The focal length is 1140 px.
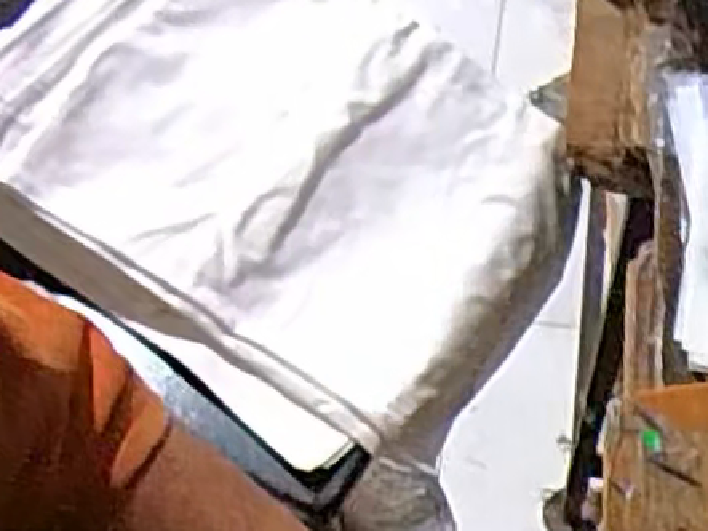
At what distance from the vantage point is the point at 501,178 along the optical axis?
87.1cm

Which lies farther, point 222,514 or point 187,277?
point 187,277

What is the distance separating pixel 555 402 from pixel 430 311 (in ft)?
2.693

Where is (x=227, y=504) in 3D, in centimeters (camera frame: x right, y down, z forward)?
(-4.7, 8.9, 43.0)

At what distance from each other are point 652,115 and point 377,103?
20.9 cm

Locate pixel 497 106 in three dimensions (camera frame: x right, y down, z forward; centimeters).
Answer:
(11.4, -12.6, 90.1)

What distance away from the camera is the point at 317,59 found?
0.893 metres

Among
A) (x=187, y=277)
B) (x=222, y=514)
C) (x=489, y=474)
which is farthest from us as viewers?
(x=489, y=474)

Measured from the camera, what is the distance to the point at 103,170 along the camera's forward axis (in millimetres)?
824

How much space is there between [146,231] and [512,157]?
0.284 m

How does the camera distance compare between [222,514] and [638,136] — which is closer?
[222,514]

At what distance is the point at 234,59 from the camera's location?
879 mm

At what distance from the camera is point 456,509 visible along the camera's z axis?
1.576 m

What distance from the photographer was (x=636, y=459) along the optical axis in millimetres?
499

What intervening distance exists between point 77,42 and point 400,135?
0.805 ft

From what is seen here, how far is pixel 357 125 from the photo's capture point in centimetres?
86.8

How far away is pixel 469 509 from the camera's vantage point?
1.570 meters

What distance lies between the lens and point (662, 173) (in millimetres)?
790

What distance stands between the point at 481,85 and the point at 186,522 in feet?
1.841

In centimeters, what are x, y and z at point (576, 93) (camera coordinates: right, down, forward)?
(17.8, -13.8, 90.6)

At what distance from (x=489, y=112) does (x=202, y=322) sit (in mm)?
286

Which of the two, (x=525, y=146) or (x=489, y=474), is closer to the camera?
(x=525, y=146)

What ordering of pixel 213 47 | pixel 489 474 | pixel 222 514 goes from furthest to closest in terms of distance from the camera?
pixel 489 474
pixel 213 47
pixel 222 514
